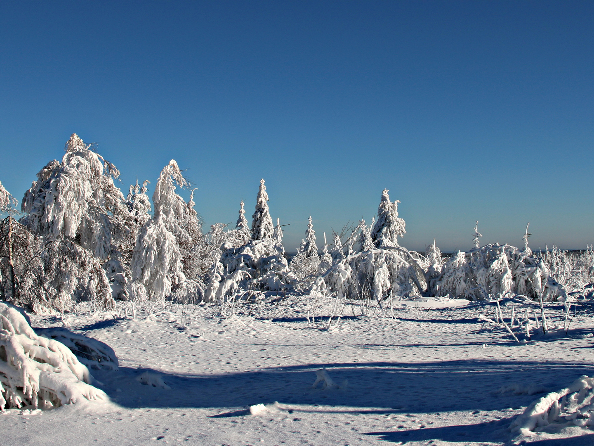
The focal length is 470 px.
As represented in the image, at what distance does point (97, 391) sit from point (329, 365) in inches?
122

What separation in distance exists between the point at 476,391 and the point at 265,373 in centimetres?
262

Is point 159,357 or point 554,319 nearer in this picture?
point 159,357

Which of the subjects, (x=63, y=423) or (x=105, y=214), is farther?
(x=105, y=214)

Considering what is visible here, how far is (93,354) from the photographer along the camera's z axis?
551 centimetres

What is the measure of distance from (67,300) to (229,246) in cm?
750

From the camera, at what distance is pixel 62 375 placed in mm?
4183

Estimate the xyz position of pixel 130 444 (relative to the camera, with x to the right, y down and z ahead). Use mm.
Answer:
(-1146, 1532, 3304)

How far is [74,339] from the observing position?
5455 millimetres

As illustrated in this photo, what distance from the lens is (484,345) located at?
7598mm

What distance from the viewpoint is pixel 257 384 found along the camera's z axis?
5.28 metres

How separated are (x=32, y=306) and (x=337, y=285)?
8.17 meters

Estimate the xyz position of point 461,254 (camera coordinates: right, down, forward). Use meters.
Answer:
(7.93, 1.52, 22.11)

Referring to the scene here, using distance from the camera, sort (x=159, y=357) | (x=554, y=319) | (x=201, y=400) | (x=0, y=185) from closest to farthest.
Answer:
(x=201, y=400) → (x=159, y=357) → (x=554, y=319) → (x=0, y=185)

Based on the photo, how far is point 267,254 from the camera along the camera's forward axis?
748 inches

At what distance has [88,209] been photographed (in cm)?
1253

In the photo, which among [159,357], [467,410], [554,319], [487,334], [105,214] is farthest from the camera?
[105,214]

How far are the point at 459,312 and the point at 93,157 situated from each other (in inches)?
420

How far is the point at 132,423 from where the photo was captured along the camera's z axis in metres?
3.77

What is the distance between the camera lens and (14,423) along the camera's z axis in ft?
12.4

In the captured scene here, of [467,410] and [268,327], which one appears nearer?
[467,410]

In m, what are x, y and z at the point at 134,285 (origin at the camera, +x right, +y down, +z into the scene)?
(-5.33, 2.07, 15.73)

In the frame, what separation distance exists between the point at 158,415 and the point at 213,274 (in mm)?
13085
